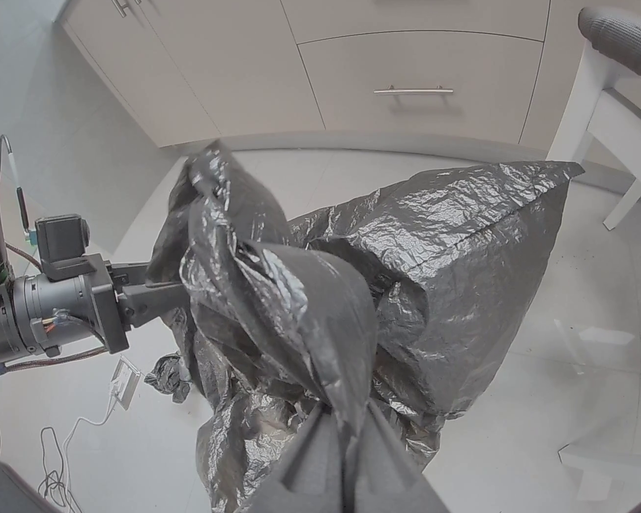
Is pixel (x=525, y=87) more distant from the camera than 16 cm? yes
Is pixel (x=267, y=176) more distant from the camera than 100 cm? no
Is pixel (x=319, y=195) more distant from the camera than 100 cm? no
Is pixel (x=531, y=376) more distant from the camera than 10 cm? yes
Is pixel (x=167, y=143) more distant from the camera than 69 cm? yes
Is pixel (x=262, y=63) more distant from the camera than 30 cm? yes
